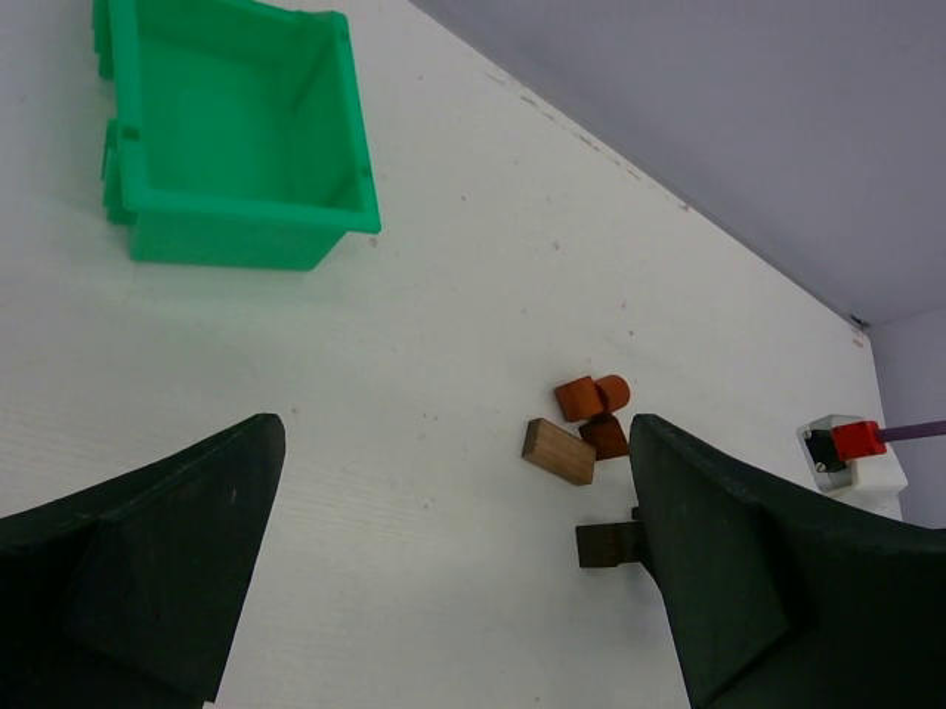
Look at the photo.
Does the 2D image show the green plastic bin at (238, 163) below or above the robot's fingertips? In the 2D image, the green plastic bin at (238, 163) is above the robot's fingertips.
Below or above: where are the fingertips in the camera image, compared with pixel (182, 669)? In the camera image, the fingertips are above pixel (182, 669).
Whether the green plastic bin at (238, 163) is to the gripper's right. No.
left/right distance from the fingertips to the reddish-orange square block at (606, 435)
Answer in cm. 10.6 cm to the right, more or less.
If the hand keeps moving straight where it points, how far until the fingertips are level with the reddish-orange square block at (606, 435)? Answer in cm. 17.3 cm or so.
